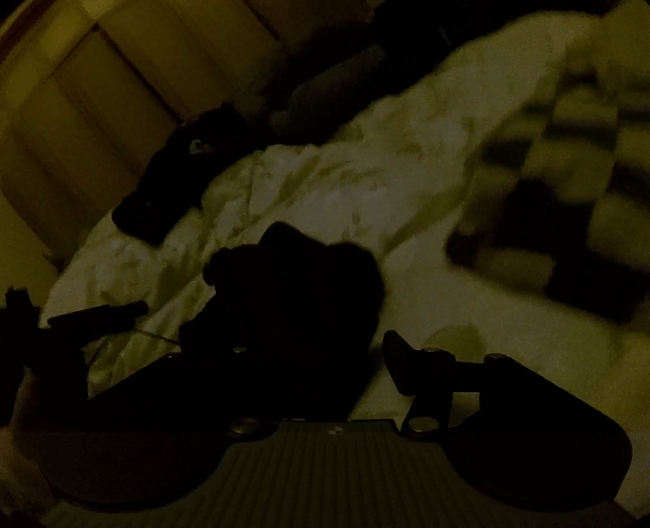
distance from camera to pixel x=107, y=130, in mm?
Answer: Pixel x=107, y=130 lies at roughly 1181 millimetres from the camera.
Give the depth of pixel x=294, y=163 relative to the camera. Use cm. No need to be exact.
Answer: The estimated depth of pixel x=294, y=163 from the camera is 51 centimetres.
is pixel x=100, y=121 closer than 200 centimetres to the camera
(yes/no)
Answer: Yes.
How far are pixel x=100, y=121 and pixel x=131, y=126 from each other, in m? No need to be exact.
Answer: Taking depth into account, pixel x=100, y=121 and pixel x=131, y=126 are 0.20 metres apart.
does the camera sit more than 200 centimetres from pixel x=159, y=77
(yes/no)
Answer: No.
